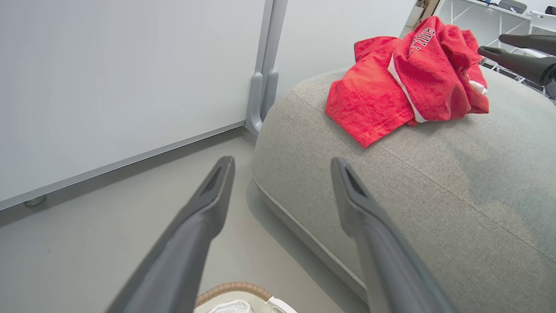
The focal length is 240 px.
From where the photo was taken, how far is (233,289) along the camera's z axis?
32.8 cm

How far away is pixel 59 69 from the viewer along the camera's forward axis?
14.45 inches

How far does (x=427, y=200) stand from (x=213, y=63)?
52.4cm

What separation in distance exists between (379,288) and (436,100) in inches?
13.43

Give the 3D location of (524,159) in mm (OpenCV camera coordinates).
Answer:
(365, 5, 340)

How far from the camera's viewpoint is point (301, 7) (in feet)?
2.204

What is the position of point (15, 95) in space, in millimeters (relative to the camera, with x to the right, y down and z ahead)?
(-406, -93, 342)

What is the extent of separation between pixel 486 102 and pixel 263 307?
443 mm

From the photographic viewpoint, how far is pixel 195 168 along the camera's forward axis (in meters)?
0.672

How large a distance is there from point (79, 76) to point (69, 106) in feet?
0.189

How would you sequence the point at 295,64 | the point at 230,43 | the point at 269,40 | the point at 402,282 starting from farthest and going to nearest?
the point at 295,64 > the point at 269,40 > the point at 230,43 > the point at 402,282

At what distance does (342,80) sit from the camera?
356 millimetres

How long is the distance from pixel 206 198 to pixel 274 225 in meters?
0.528

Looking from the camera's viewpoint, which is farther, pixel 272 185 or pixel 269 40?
pixel 269 40

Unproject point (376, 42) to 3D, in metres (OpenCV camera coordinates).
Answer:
(0.179, -0.207, 0.428)

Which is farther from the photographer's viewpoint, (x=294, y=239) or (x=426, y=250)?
(x=294, y=239)

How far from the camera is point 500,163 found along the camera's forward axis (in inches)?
12.66

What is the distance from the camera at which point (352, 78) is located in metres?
0.357

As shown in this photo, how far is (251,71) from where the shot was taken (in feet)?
2.237

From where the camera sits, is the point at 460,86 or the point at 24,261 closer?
the point at 460,86

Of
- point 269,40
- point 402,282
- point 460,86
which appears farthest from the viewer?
point 269,40

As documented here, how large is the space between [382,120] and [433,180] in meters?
0.103

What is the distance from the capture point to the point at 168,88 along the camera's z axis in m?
0.528
